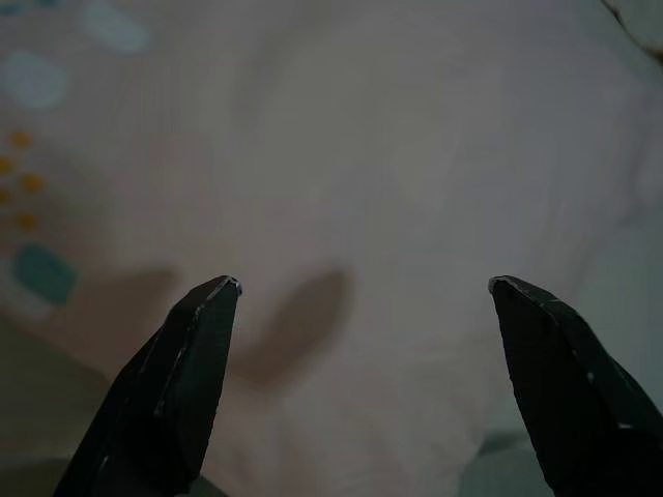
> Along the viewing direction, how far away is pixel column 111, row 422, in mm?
66 millimeters
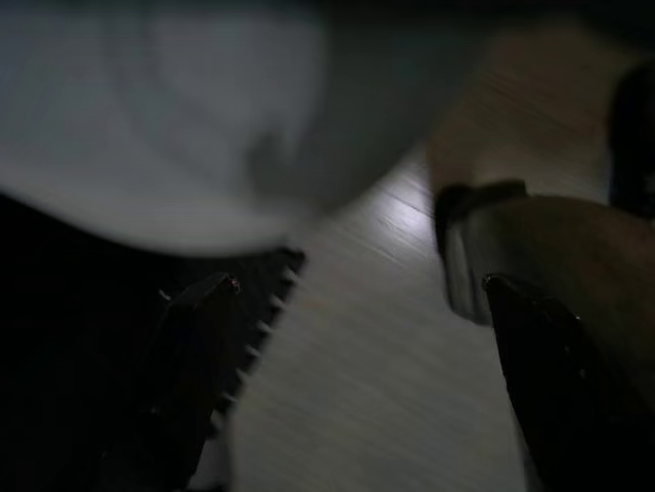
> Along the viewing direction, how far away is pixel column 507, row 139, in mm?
555 millimeters
